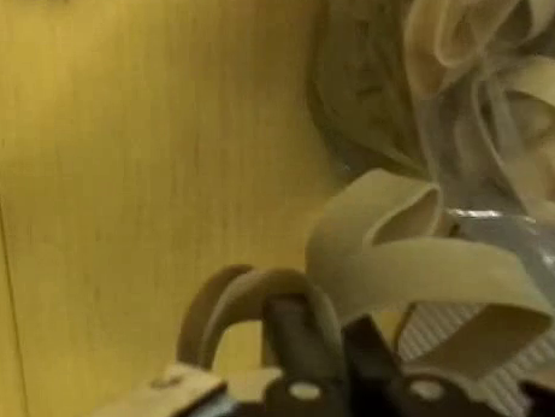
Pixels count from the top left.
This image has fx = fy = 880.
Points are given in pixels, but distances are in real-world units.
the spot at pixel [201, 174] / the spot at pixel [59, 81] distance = 83 mm.
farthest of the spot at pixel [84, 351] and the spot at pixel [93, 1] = The spot at pixel [84, 351].
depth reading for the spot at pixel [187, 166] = 418 mm.
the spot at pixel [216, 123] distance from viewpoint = 414 mm.
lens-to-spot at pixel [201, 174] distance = 423 mm.
